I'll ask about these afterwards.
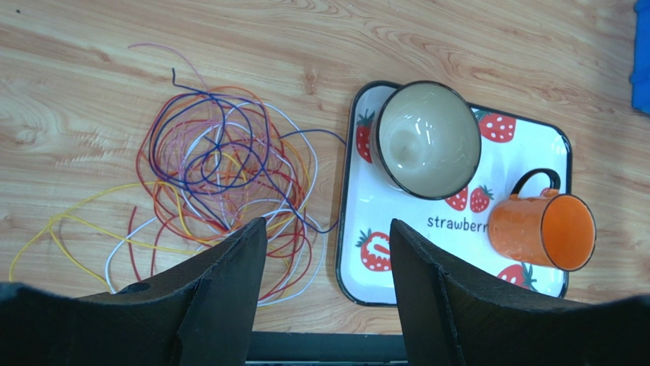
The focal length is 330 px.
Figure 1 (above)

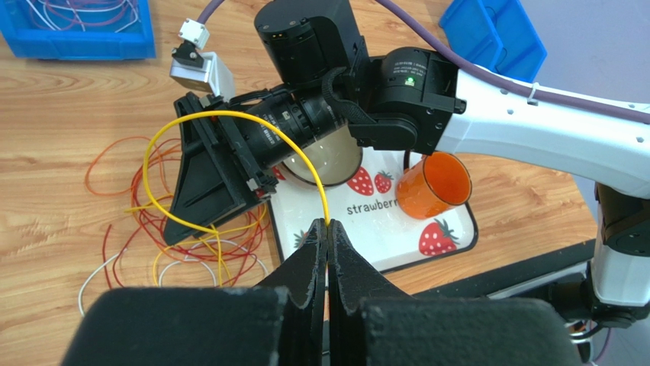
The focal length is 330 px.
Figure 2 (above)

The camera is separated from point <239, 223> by 439 mm.
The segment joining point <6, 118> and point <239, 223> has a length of 297 mm.
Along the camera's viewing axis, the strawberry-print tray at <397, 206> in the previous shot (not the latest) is 408 mm out.
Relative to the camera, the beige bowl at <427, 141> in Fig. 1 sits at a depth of 402 mm.
